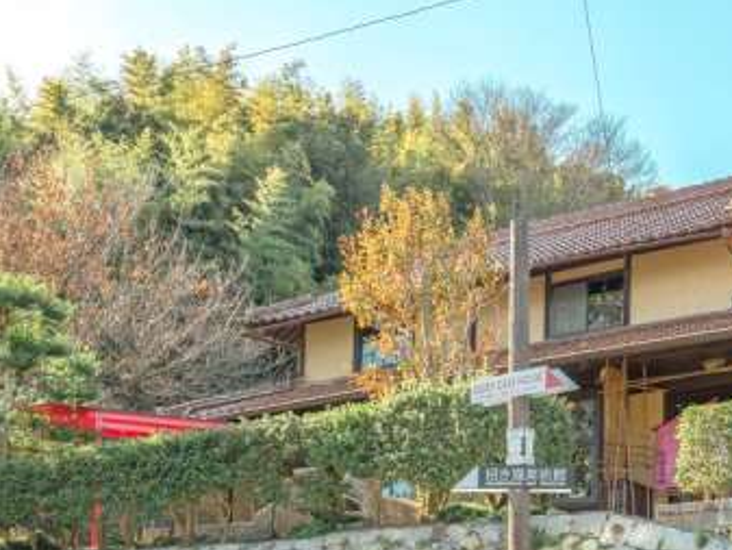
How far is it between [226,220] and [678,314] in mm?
17374

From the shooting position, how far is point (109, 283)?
33.5 metres

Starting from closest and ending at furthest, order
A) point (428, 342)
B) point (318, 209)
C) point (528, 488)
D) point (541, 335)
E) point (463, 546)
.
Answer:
point (528, 488)
point (463, 546)
point (428, 342)
point (541, 335)
point (318, 209)

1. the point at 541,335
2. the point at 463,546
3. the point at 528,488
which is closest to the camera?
the point at 528,488

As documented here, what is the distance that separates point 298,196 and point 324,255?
1.88 meters

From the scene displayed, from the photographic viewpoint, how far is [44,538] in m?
20.8

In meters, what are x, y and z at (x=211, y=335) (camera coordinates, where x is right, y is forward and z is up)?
(-3.44, 34.50, -1.36)

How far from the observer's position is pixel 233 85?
145ft

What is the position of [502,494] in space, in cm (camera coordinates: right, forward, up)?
(146, 1618, -234)

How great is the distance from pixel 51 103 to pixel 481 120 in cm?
1518

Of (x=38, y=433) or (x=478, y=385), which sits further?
(x=38, y=433)

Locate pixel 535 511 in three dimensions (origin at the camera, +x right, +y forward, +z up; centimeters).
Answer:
(179, 1597, -249)

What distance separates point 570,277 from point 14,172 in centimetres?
1646

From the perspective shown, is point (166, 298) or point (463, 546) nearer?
point (463, 546)

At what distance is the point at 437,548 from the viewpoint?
1589cm

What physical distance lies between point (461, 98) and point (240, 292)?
18289 millimetres

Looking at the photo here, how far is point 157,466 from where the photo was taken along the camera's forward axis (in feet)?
61.9

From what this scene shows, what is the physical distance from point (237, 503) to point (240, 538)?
55 centimetres

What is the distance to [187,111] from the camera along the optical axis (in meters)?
42.1

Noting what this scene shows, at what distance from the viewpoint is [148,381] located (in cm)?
3394

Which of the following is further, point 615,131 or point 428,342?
point 615,131

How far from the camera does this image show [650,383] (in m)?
24.5

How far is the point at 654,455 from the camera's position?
23976mm
